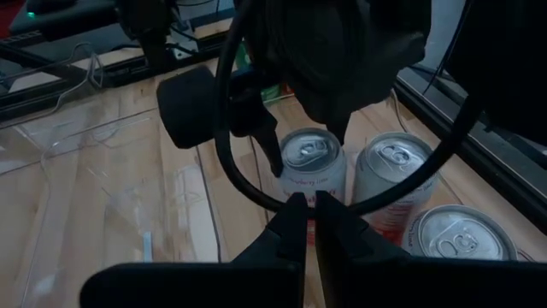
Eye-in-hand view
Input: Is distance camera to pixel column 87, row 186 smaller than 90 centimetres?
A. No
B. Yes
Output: B.
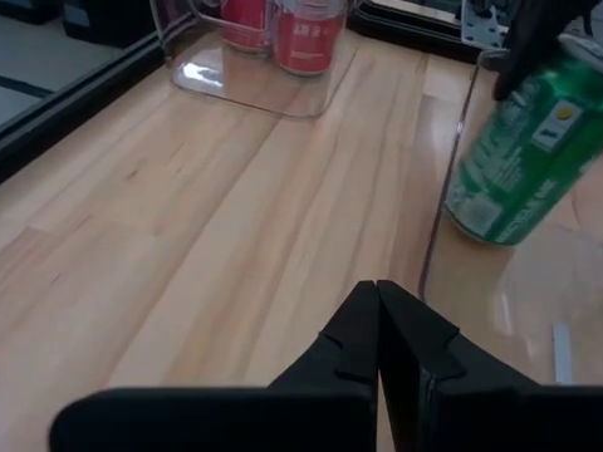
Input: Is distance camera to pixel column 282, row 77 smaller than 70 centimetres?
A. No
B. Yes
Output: B.
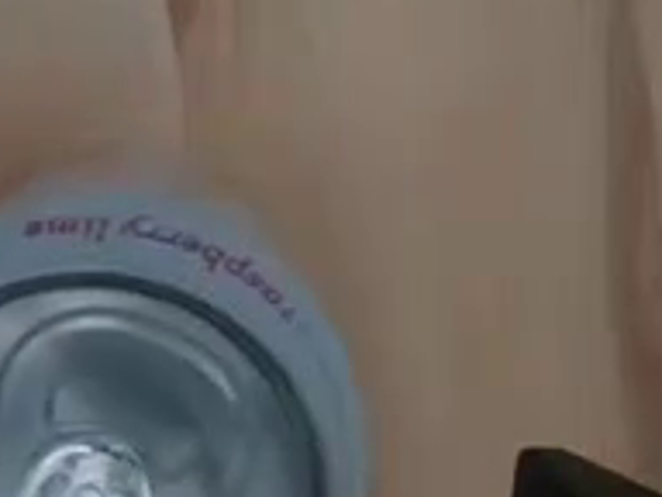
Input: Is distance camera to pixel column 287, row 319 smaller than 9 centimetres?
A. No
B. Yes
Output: A.
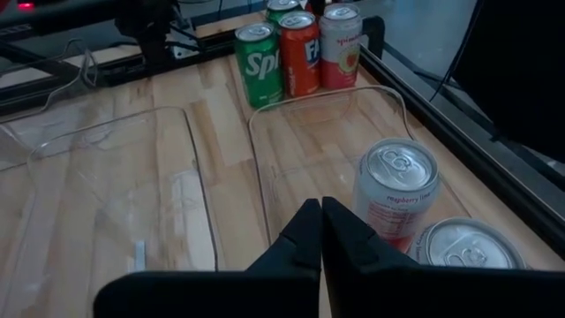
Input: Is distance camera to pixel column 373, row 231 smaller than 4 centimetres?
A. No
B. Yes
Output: A.
